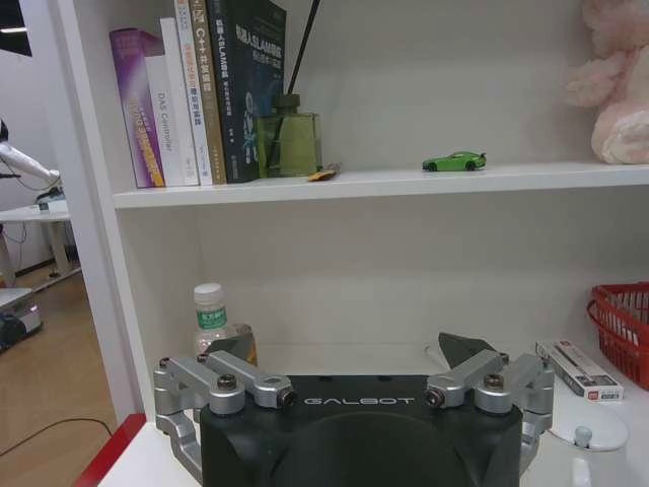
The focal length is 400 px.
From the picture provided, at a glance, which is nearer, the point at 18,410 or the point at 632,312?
the point at 632,312

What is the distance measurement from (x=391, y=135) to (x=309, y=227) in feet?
0.718

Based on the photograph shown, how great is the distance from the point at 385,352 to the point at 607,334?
0.366m

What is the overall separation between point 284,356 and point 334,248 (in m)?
0.228

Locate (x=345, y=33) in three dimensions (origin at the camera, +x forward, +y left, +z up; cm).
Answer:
(64.7, -3.1, 35.0)

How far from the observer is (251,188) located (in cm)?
49.3

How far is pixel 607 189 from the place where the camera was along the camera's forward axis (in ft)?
2.217

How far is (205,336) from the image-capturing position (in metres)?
0.570

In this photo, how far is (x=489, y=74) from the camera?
644 mm

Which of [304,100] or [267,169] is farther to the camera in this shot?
[304,100]

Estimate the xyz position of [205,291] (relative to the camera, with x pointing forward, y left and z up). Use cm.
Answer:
(55.7, 16.9, -5.9)

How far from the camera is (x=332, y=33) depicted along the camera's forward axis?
0.649 m

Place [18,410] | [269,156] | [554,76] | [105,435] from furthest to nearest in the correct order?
[18,410] → [105,435] → [554,76] → [269,156]

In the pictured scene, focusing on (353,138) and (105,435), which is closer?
(353,138)

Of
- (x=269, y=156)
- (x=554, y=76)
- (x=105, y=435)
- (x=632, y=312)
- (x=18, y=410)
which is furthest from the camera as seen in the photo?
(x=18, y=410)

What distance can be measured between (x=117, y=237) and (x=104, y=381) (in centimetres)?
189.2

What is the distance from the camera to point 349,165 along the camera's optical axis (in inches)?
27.68

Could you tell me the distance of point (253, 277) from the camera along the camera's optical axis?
78.0cm

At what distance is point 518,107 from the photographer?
0.654 meters

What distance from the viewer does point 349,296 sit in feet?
2.531

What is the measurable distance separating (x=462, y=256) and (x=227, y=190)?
447mm

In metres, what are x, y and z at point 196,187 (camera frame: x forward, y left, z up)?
(0.529, 0.173, 0.082)

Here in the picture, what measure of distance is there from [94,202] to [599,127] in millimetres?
844
